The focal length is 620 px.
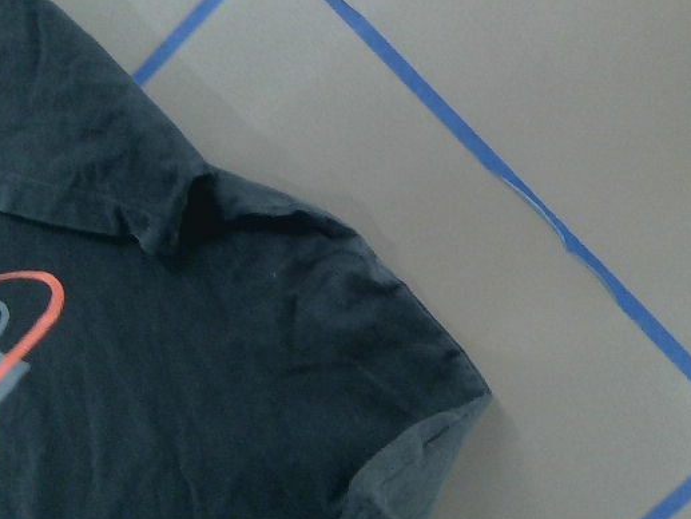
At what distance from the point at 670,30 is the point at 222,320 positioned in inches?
12.07

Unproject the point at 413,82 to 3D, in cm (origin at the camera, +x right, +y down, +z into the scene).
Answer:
(4.0, -10.5, 36.4)

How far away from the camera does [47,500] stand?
15.31 inches

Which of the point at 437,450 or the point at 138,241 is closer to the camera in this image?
the point at 437,450

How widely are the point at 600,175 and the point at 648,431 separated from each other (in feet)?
0.482

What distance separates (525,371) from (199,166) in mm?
227

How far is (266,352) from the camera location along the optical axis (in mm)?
371

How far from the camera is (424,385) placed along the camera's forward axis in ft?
1.168

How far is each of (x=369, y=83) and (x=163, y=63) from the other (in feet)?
0.430

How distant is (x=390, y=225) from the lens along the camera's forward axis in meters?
0.367

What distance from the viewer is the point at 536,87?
35.3 centimetres

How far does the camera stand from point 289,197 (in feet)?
1.213

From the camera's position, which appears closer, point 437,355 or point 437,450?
point 437,450

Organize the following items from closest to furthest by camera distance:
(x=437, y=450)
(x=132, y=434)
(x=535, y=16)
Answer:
(x=437, y=450)
(x=535, y=16)
(x=132, y=434)

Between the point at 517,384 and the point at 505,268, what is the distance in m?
0.068

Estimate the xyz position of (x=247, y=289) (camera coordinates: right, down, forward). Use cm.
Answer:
(-5.9, 1.8, 37.3)

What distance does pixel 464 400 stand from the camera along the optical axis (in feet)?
1.150

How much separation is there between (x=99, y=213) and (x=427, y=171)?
203 mm

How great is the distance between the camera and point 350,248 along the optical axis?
36.5cm

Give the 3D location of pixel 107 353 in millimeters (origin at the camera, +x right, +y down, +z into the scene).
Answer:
(-148, 59, 388)

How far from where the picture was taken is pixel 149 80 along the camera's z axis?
389mm

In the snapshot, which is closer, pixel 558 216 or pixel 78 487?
pixel 558 216

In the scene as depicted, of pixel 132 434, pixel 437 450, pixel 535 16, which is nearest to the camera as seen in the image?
pixel 437 450
